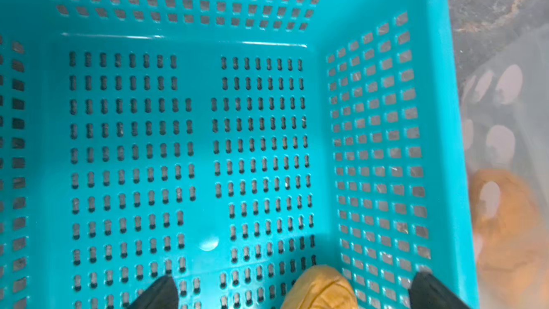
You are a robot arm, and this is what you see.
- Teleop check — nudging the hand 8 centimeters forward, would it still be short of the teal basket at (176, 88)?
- Yes
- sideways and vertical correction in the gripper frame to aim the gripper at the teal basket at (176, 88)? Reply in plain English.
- Aligning the claw with the teal basket at (176, 88) in the end effector's frame takes 0.086 meters left and 0.023 meters up.
